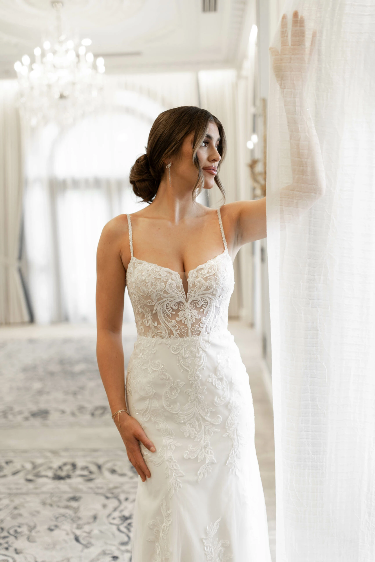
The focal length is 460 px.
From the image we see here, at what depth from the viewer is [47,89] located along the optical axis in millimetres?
5184

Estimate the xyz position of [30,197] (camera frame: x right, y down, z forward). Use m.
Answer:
(-2.65, -1.42, 7.78)

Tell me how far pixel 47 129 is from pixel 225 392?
736 centimetres

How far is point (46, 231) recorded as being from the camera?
7836mm

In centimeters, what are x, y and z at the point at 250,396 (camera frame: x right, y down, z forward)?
(20, 37, 147)

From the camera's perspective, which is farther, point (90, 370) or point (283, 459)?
point (90, 370)

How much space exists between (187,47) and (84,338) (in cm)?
447

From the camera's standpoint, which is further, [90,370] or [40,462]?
[90,370]

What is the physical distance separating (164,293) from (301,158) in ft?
1.88

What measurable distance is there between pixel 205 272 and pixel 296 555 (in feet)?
2.45

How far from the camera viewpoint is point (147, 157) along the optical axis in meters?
1.55

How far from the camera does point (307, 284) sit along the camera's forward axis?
98cm

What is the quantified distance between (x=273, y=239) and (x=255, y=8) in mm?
4500

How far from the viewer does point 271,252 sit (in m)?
1.08

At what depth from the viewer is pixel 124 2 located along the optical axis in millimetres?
5207

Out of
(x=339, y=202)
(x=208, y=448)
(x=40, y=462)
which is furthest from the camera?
(x=40, y=462)

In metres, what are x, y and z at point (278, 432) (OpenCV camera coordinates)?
(0.21, 0.35, 1.05)

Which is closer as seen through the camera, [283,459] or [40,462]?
[283,459]

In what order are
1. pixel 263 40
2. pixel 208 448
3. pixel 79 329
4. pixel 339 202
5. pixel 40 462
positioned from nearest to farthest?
1. pixel 339 202
2. pixel 208 448
3. pixel 40 462
4. pixel 263 40
5. pixel 79 329

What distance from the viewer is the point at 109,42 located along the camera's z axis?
650cm

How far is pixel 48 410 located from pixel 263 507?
292 centimetres

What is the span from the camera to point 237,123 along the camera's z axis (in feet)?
24.1

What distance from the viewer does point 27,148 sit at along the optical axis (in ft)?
25.1
